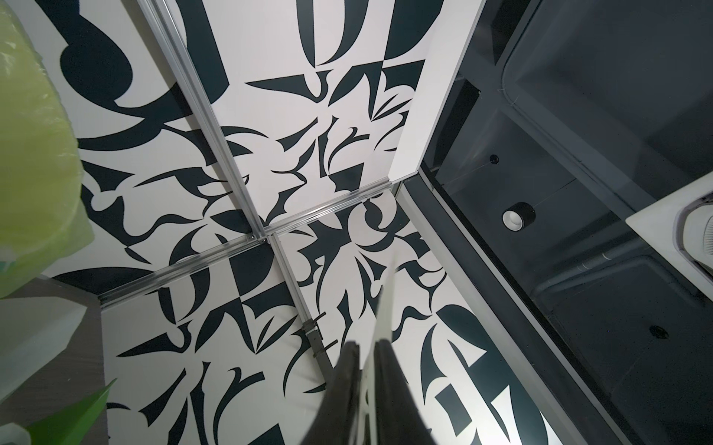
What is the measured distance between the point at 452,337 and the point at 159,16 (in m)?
0.935

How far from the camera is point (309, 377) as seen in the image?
68.0cm

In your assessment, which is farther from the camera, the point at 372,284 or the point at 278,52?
the point at 372,284

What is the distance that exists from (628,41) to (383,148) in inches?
70.85

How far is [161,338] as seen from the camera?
0.685 metres

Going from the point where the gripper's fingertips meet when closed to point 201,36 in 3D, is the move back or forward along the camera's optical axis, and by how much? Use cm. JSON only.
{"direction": "forward", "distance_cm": 28.7}

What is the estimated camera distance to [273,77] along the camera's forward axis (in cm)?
48.2

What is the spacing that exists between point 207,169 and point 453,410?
86.0 centimetres

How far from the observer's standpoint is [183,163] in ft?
1.742

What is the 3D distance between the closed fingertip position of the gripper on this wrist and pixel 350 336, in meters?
0.713

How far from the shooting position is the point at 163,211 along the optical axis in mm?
596

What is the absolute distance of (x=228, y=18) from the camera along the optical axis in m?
0.381

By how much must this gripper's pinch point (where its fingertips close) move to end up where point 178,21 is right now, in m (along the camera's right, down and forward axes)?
(-0.265, -0.310, 0.261)

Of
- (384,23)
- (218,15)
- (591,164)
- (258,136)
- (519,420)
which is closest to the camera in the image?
(218,15)

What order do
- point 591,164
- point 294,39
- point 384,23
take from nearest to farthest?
point 294,39
point 384,23
point 591,164

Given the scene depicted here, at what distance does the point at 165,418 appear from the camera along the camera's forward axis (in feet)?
1.979

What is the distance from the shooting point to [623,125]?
1.653 metres

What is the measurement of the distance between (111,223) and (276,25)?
0.531 meters

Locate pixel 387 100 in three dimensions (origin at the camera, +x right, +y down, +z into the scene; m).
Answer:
(0.065, -0.292, 0.683)

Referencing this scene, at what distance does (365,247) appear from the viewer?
898 millimetres

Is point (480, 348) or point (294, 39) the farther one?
point (480, 348)

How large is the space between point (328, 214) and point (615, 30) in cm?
203.5

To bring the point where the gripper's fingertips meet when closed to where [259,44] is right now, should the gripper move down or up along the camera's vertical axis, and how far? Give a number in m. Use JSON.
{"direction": "up", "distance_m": 0.325}

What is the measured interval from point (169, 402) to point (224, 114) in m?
0.671

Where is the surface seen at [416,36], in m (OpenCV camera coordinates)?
(0.122, -0.383, 0.571)

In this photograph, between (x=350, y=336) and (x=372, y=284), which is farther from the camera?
(x=372, y=284)

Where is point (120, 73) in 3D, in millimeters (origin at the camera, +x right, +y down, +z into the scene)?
(-362, -197, 371)
